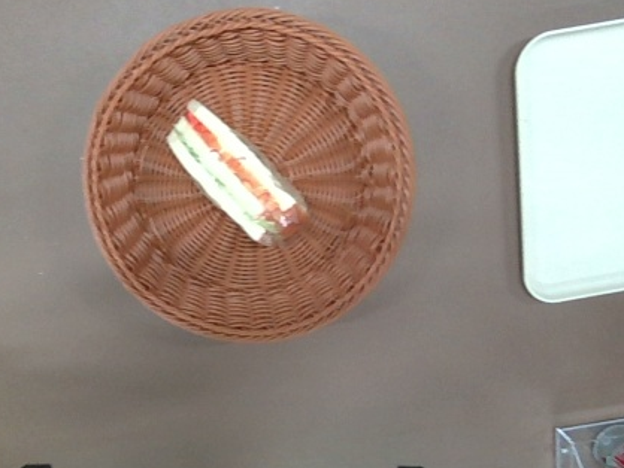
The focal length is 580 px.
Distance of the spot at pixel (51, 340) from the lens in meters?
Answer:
0.58 meters.
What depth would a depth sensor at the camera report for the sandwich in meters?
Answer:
0.47 meters.
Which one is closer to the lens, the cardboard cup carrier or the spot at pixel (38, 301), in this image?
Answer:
Not in frame.
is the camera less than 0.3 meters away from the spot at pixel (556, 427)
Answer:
No.
